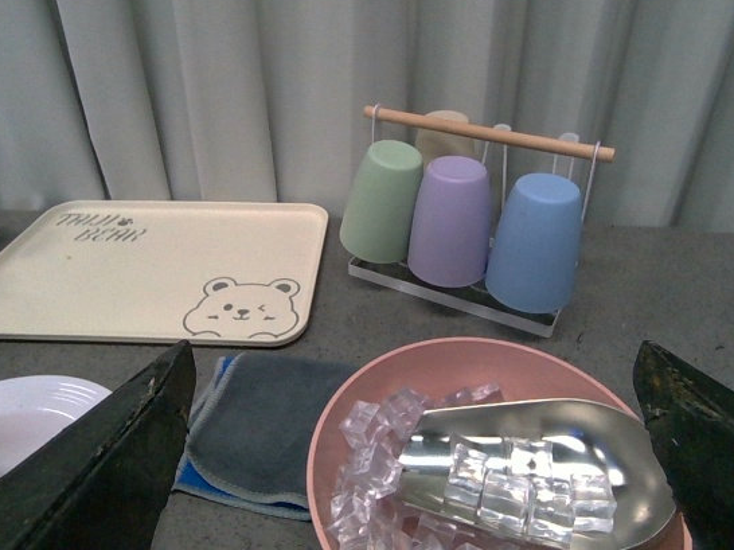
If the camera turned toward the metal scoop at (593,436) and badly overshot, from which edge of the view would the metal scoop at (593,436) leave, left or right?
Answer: Left.
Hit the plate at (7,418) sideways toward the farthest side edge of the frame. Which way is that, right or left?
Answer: Right.
